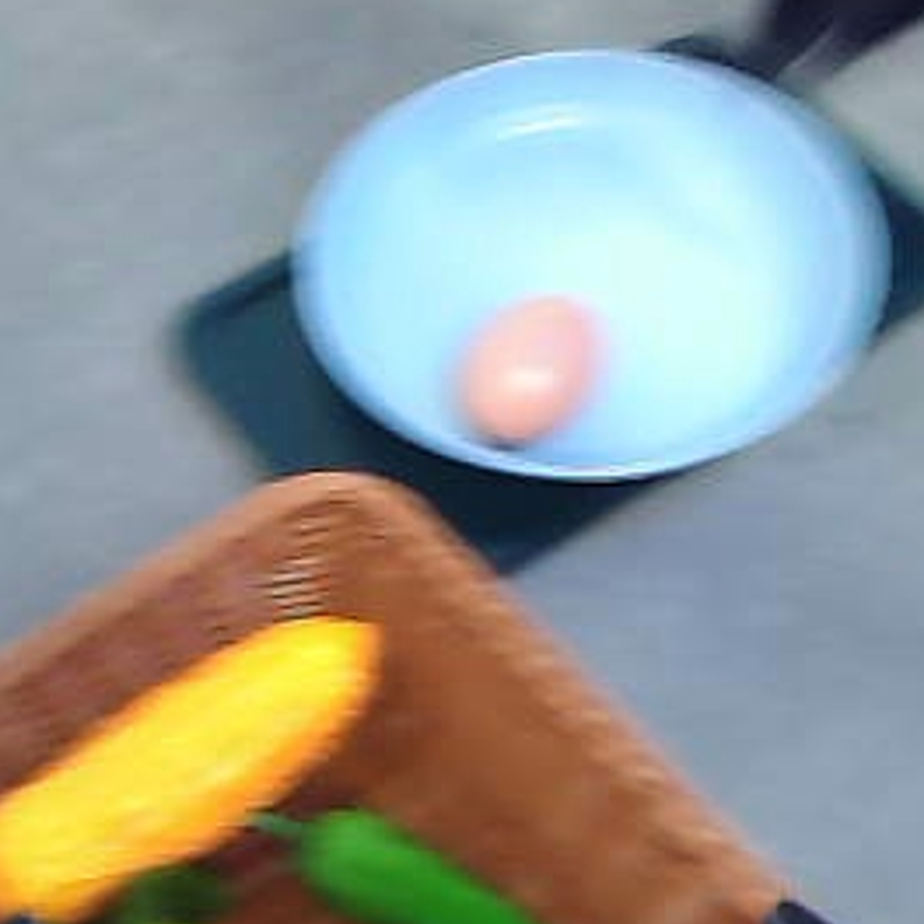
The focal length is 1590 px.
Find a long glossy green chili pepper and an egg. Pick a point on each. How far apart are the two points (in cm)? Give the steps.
Long glossy green chili pepper: pixel (365, 866), depth ≈ 44.5 cm
Egg: pixel (537, 358), depth ≈ 55.5 cm
Offset in the image plane ≈ 16.7 cm
Depth offset = 55.5 - 44.5 = 11.0 cm
Straight-line distance = √(offset in the image plane² + depth offset²) = √(16.7² + 11.0²) = 20.0 cm
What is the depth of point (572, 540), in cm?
55.3
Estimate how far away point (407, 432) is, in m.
0.576
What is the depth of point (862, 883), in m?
0.482
